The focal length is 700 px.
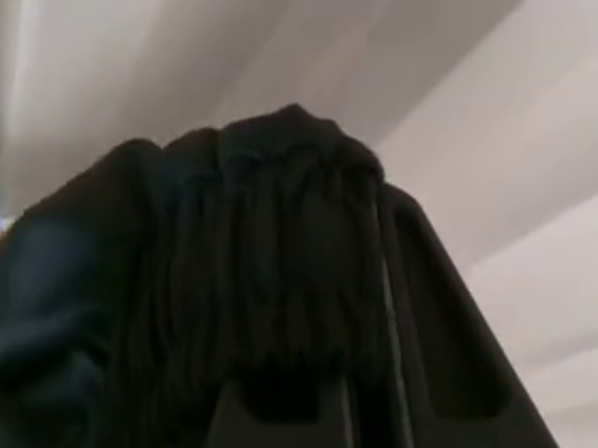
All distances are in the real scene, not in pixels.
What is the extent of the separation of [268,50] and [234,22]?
40 millimetres

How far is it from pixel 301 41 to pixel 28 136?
498mm

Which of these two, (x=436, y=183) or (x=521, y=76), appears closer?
(x=521, y=76)

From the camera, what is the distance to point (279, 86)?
0.71 meters

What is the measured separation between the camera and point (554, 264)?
768mm

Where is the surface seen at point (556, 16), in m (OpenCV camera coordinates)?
(0.187, -0.152, 0.512)

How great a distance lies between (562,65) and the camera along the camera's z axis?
55.0 centimetres

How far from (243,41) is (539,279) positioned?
0.43m

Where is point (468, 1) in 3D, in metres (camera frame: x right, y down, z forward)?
(0.130, -0.173, 0.543)

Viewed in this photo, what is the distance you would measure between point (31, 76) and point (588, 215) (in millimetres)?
643

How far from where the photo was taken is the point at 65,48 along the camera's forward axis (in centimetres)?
79.9

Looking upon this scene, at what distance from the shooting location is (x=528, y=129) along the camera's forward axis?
62.2 centimetres

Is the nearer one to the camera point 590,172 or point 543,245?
point 590,172

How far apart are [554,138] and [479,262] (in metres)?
0.23

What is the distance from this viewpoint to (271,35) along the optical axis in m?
0.64

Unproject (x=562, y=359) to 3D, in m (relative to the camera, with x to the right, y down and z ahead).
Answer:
(0.345, 0.177, 0.917)

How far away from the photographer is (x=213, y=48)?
0.69 m

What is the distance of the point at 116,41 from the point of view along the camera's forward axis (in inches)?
32.13

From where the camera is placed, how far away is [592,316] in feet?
2.68

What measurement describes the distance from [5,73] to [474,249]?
59.7cm
